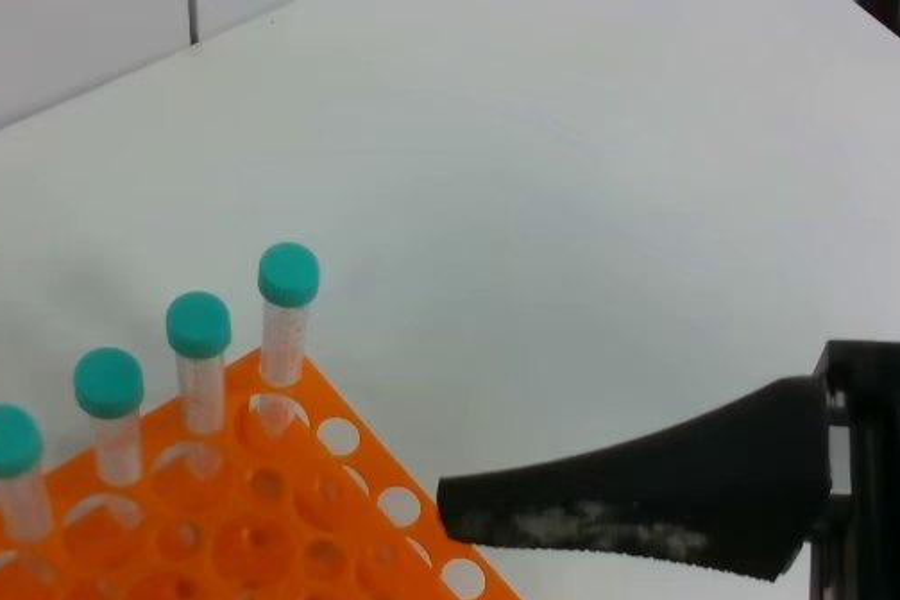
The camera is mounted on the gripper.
<question>Grasp planning: width of the green cap at pixel (x=290, y=269)?</question>
<answer>20 mm</answer>
<question>Tell me how far into the scene the green cap at pixel (x=290, y=269) sits, measured from the camera.</question>
<answer>364 mm</answer>
